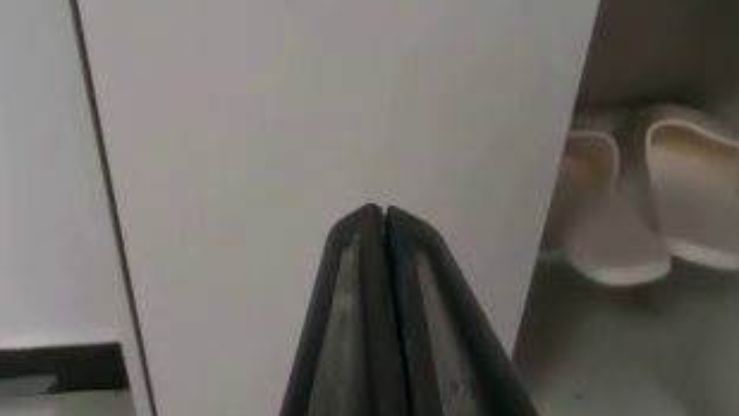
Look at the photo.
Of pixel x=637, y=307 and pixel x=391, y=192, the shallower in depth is pixel x=391, y=192.
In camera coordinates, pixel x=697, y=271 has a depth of 72 cm.
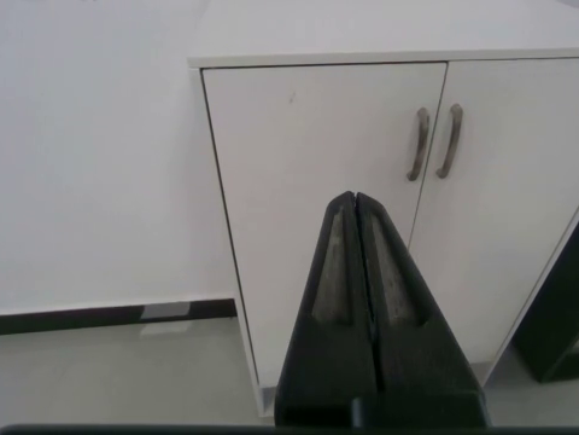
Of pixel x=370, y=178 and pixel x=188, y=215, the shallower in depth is pixel x=370, y=178.
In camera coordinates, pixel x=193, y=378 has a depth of 90 cm.
